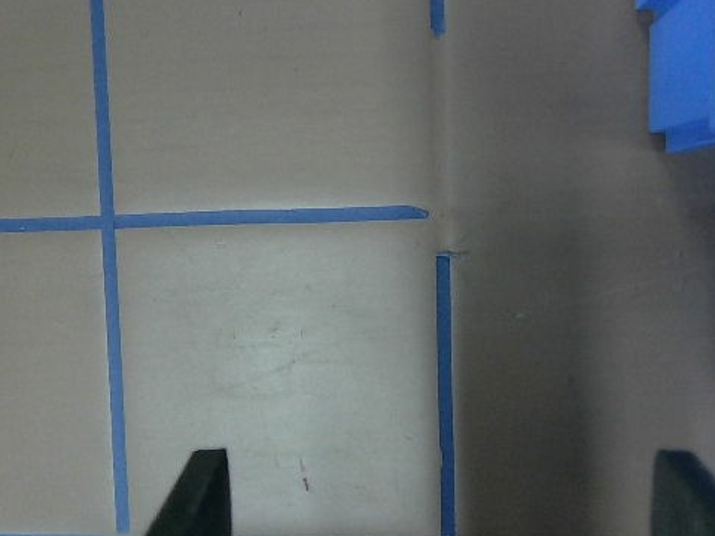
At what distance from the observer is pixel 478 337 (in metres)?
0.484

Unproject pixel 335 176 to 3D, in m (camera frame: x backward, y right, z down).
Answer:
(-0.485, -0.015, -0.065)

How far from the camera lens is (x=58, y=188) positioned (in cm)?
50.5

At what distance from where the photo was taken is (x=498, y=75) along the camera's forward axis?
46.7cm

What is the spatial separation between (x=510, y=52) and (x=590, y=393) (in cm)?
24.2

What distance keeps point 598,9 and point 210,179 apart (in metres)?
0.292

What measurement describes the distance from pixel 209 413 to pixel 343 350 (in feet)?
0.359

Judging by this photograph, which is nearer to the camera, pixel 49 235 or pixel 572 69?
pixel 572 69

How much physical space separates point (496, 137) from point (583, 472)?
0.242 m

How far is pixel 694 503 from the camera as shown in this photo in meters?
0.120

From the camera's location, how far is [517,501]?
1.611 ft

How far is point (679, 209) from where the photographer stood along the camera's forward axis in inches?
18.23

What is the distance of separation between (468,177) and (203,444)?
0.892 ft

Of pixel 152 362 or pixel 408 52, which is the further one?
pixel 152 362

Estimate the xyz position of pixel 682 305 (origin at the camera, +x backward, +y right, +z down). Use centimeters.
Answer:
(-46.8, 22.3, 2.6)

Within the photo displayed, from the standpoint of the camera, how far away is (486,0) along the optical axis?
464 mm

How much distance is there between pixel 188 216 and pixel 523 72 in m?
0.256

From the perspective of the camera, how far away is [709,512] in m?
0.115

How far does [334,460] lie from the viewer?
50.2 cm

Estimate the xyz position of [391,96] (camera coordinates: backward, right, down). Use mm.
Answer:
(-476, 23, -120)
